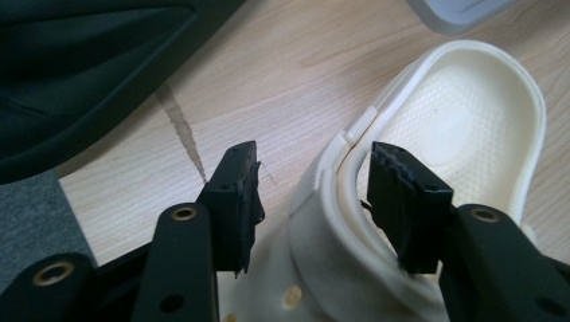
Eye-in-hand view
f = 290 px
The estimated depth of the point at [421, 171] from the camera is 83 mm.
The point at [554, 83] sits 214 mm from the camera.
The scene depth at the point at [518, 231] is 64 mm.
